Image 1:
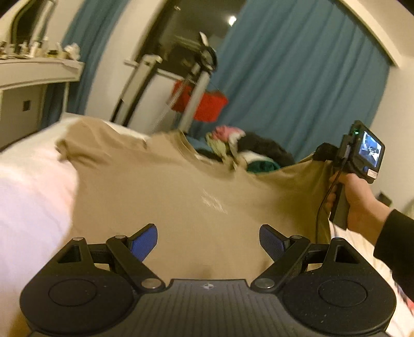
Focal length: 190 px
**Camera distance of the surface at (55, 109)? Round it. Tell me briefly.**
About 4 ft.

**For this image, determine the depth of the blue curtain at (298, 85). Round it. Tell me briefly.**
4 ft from the camera.

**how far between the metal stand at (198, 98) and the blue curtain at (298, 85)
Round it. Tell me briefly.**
Looks like 3 ft.

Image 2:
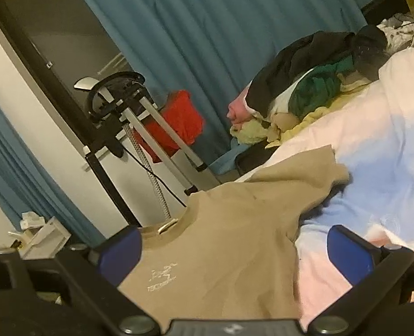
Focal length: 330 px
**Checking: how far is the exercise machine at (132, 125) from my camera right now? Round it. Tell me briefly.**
Roughly 4 ft from the viewpoint.

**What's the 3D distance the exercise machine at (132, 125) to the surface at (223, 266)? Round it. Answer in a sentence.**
I get 3 ft.

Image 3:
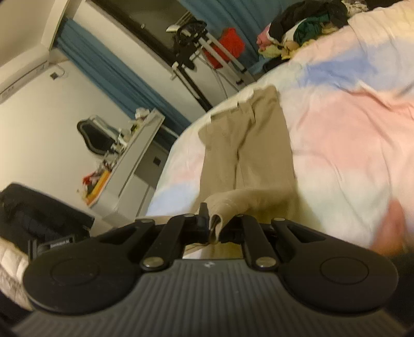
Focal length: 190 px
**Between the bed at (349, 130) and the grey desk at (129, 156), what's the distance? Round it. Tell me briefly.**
Somewhere around 5 ft.

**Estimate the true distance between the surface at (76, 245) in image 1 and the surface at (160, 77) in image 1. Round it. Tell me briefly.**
Estimated: 5 ft.

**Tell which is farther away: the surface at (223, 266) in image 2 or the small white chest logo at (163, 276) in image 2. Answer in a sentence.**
The small white chest logo at (163, 276) in image 2 is more distant.

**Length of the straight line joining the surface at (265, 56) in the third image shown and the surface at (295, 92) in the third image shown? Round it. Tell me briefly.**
approx 3 ft

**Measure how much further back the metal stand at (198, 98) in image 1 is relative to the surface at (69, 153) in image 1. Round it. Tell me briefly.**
by 2 ft

